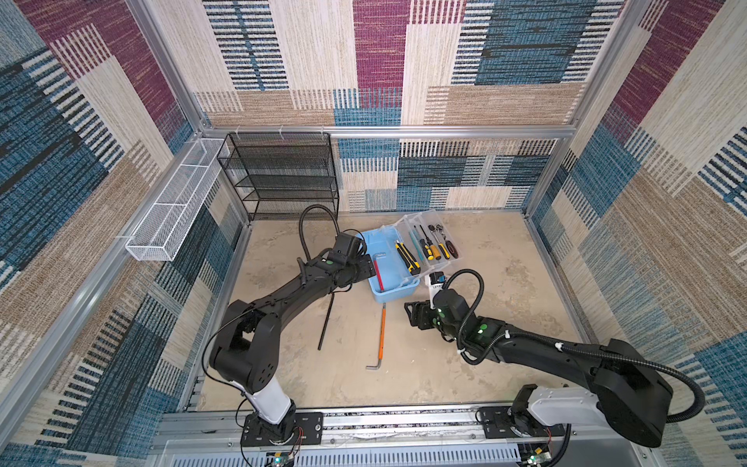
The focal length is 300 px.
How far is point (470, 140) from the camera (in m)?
1.032
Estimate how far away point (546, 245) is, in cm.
116.1
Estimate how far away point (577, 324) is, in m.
0.969
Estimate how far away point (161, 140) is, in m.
0.794
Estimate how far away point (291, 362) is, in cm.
86.0
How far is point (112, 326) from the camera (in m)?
0.637
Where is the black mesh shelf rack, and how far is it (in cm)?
(277, 176), 112.0 cm
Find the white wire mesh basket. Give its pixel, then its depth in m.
(162, 229), 0.728 m
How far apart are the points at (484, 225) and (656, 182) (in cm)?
56.7
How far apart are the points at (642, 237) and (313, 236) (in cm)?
101.1
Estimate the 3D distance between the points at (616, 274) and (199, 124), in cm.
130.5
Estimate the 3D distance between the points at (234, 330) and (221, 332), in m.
0.027
